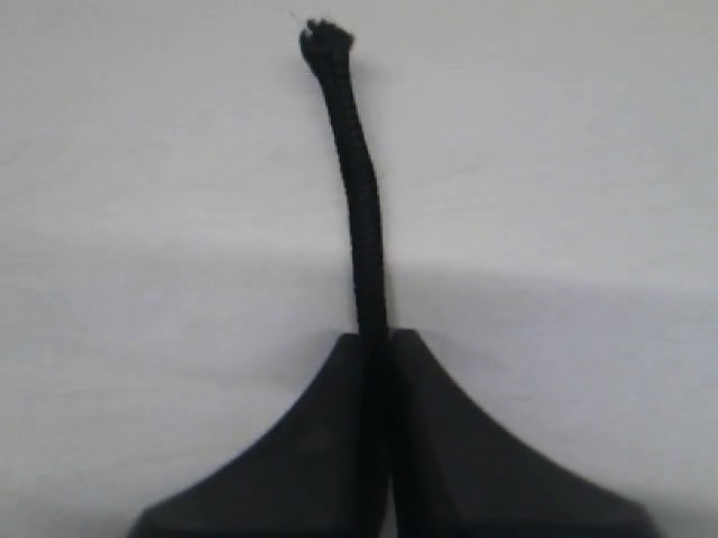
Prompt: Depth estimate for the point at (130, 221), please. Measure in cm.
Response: It's about 12.8 centimeters away.

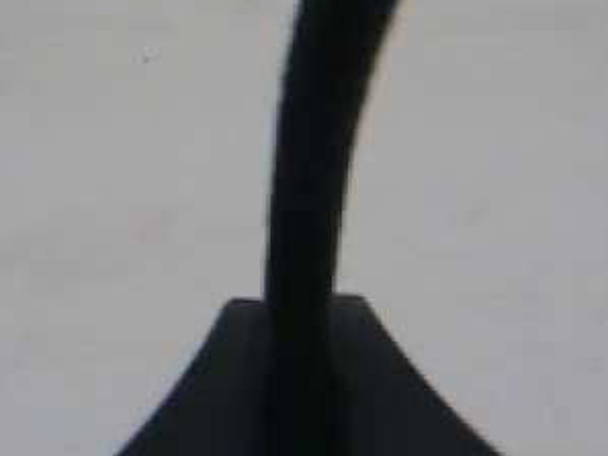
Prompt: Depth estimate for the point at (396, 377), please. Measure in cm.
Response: It's about 9.7 centimeters away.

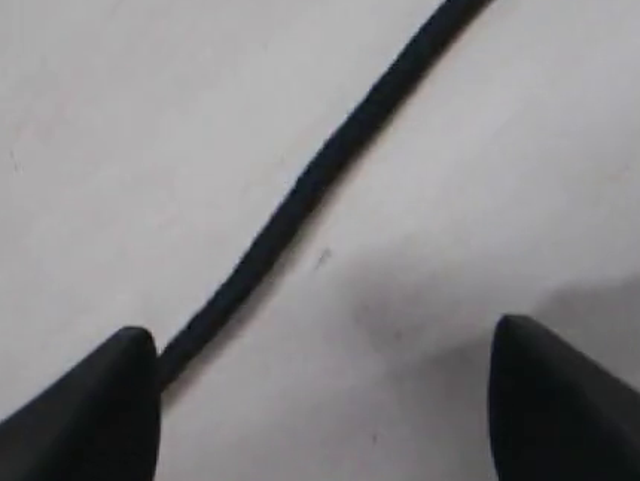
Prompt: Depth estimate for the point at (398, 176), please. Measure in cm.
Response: It's about 15.4 centimeters away.

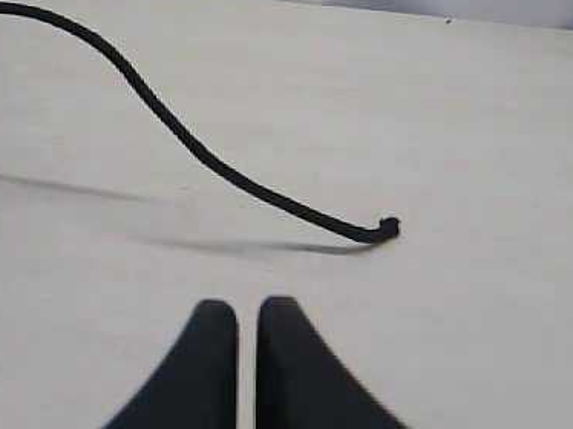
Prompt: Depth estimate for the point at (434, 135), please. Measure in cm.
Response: It's about 52.9 centimeters away.

